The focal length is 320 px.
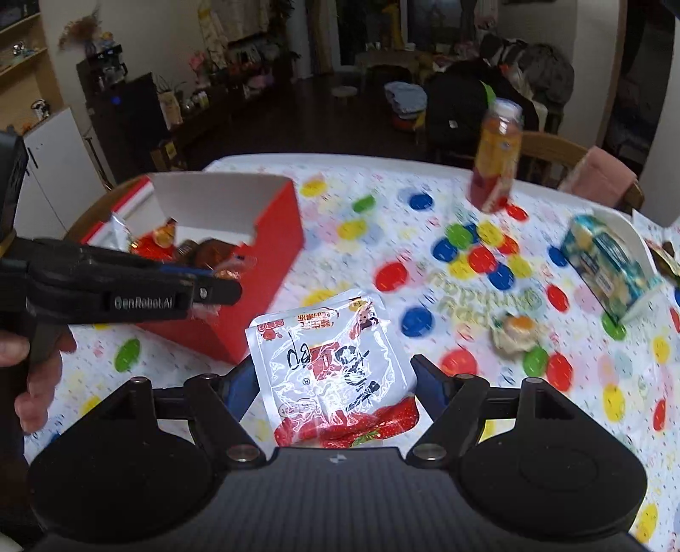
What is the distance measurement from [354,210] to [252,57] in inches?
152.81

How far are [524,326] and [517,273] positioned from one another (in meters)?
0.113

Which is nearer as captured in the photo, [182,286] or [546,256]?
[182,286]

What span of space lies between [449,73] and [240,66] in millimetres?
2462

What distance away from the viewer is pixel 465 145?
1.657 m

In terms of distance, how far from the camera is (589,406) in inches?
9.78

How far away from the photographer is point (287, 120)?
2.719m

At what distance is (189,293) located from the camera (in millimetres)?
144

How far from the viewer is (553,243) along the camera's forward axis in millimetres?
413

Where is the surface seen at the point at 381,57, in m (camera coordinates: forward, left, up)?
(2.869, -0.504, 2.508)

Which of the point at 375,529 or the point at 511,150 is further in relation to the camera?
the point at 511,150

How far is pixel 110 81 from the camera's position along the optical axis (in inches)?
59.75

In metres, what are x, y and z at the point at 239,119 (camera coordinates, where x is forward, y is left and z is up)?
(2.924, 1.015, 1.723)

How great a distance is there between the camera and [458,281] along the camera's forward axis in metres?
0.382

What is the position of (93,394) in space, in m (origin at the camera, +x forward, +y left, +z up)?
(0.302, 0.312, -0.143)

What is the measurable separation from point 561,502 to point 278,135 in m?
2.828

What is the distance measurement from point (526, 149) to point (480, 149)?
427 mm

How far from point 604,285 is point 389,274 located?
30.7 centimetres

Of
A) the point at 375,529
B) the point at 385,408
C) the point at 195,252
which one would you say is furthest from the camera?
the point at 195,252

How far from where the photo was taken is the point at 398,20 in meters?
3.232

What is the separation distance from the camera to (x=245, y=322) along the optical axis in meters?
0.329

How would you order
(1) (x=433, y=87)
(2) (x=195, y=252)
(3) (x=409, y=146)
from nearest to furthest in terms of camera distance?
(2) (x=195, y=252) < (1) (x=433, y=87) < (3) (x=409, y=146)
